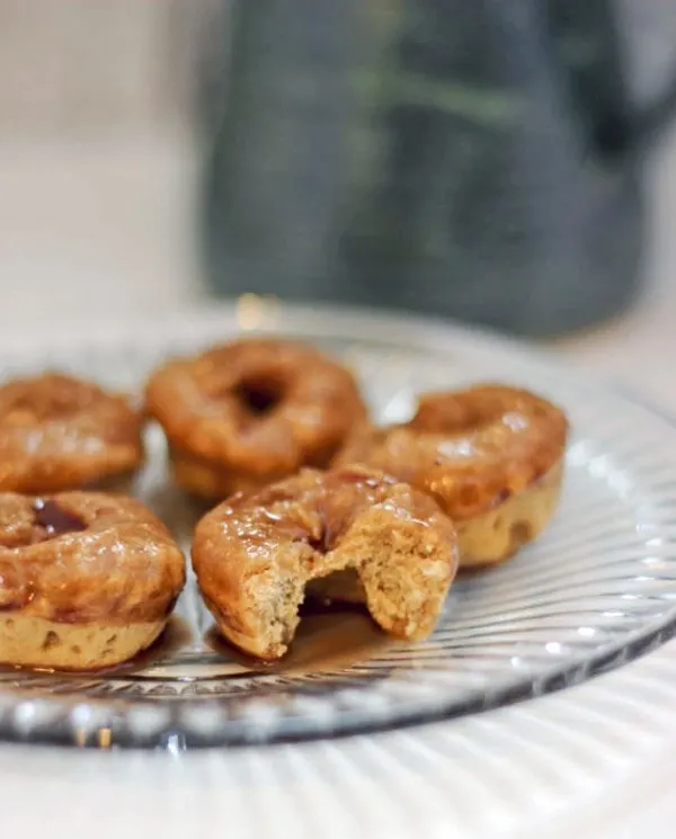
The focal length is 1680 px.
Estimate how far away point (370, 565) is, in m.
0.410
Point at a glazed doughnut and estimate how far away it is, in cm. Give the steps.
Location: (321, 545)
Opposite edges: (195, 568), (454, 541)
Size in the image = √((454 − 195)² + (568 − 541)²) = 260 px
Actual size ≈ 6.3 cm
Depth = focal length × actual size ÷ size in the image = 1680 × 6.3 ÷ 260 = 40.7 cm
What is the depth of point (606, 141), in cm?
55.8
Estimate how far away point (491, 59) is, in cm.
52.8
